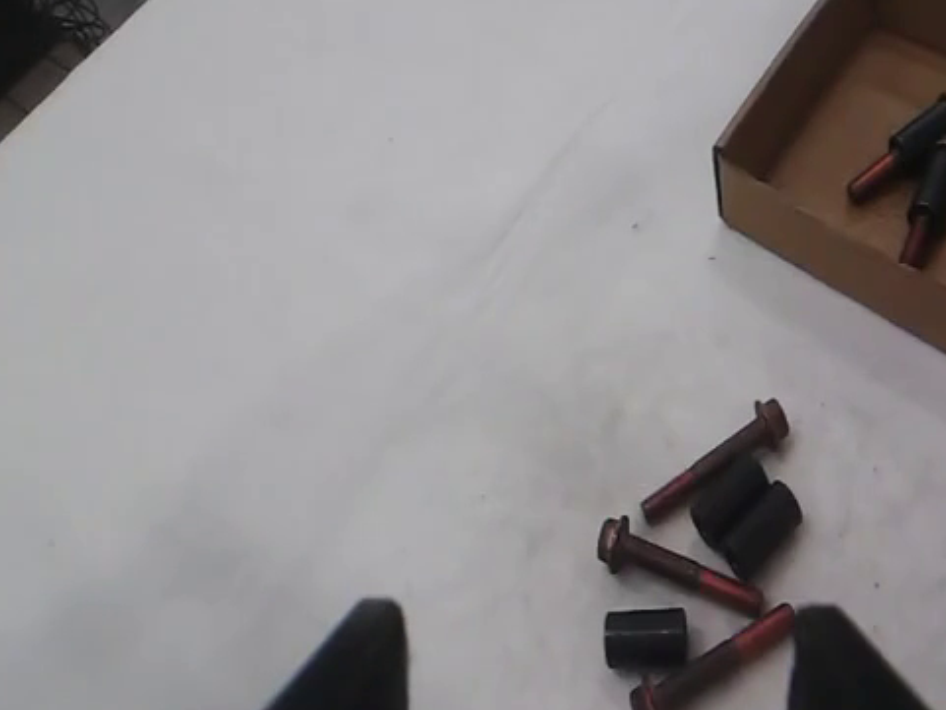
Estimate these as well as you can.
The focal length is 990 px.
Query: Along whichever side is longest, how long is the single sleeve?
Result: 31mm
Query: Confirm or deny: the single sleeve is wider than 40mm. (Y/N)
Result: N
